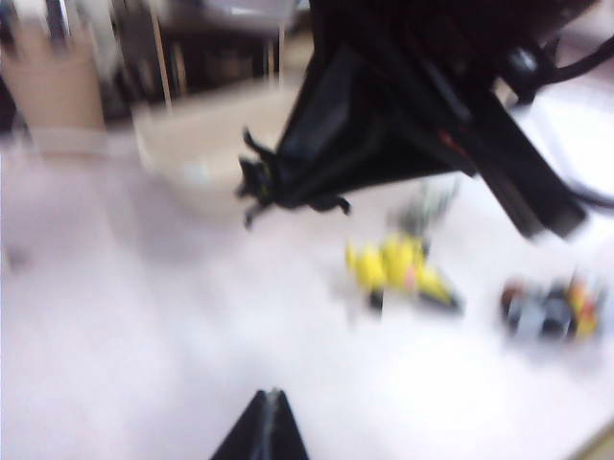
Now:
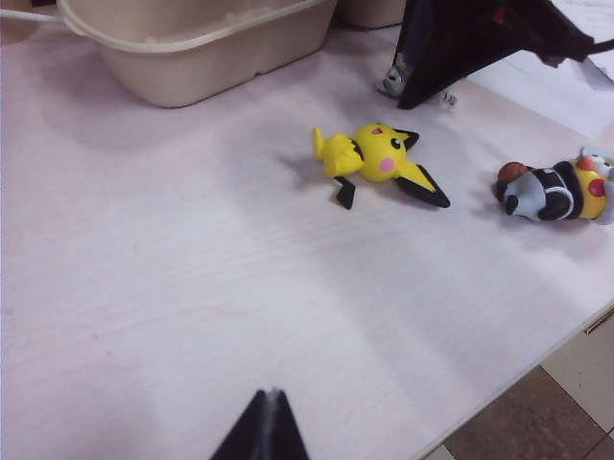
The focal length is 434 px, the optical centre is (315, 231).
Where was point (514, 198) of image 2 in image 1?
[517, 318]
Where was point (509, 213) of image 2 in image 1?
[514, 331]
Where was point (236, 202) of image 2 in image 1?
[283, 308]
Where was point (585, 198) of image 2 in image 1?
[578, 321]
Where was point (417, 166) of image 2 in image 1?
[435, 283]
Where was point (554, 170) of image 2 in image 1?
[550, 294]
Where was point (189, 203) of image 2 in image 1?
[245, 307]
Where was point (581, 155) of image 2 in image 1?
[574, 282]
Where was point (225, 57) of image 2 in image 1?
hidden
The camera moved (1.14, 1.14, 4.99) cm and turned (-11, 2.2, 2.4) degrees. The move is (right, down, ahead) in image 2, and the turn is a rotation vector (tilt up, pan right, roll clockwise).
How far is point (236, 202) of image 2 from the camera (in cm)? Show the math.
Same point in image 1: (283, 308)
Lens distortion: small
Without the rotation = (283, 308) rotated by (11, -2.2, -2.4) degrees = (268, 226)
Shift in x = 268 - 236 = 32 px
Pixels from centre = 268 - 315 = -47 px
Depth = (focal length * move right - pixels from centre * move ahead) / shift = (434 * 1.14 - (-47) * 4.99) / 32 = (494.76 - (-234.53)) / 32 = 729.29 / 32 = 22.8 cm
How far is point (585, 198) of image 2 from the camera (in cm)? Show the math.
Same point in image 1: (578, 321)
Lens distortion: small
Without the rotation = (578, 321) rotated by (11, -2.2, -2.4) degrees = (553, 225)
Shift in x = 553 - 585 = -32 px
Pixels from centre = 553 - 315 = 238 px
Depth = (focal length * move right - pixels from centre * move ahead) / shift = (434 * 1.14 - 238 * 4.99) / (-32) = (494.76 - 1187.62) / (-32) = -692.86 / (-32) = 21.7 cm
